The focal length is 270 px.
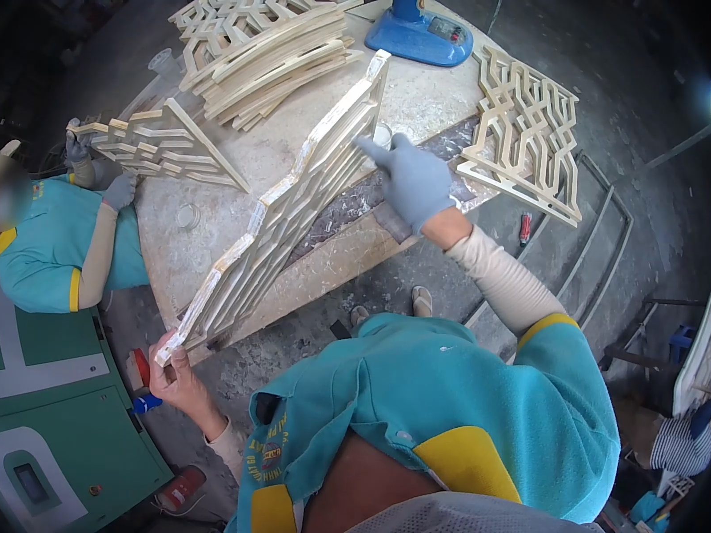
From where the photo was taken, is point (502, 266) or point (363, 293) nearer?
point (502, 266)

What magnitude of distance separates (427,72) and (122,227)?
93.9 cm

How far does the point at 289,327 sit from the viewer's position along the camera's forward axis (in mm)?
1424

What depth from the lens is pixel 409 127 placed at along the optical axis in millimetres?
562

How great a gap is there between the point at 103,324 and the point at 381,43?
8.181 feet

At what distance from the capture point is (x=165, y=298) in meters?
0.610

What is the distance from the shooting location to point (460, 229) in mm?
294

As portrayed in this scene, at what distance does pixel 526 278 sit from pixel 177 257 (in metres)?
0.750

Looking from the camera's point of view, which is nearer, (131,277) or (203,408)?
(203,408)

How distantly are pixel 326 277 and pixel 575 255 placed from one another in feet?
5.108

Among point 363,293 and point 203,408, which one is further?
point 363,293

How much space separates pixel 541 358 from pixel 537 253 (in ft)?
4.392

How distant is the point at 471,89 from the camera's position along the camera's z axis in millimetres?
553

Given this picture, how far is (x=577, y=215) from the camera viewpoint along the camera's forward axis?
0.472 meters

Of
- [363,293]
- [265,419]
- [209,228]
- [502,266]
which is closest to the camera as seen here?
[265,419]

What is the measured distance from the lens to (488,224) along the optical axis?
1.358 metres

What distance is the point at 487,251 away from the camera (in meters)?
0.293

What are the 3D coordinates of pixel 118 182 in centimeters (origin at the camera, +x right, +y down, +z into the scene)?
(-61.4, -22.7, 48.4)

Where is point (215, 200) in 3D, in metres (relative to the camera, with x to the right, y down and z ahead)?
(-0.347, -0.166, 0.604)

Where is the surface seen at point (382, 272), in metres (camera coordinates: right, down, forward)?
(0.138, 0.032, 1.381)

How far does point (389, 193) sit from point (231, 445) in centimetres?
39.8

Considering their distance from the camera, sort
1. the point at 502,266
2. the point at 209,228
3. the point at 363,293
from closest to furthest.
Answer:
the point at 502,266 < the point at 209,228 < the point at 363,293

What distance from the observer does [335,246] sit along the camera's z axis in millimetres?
564
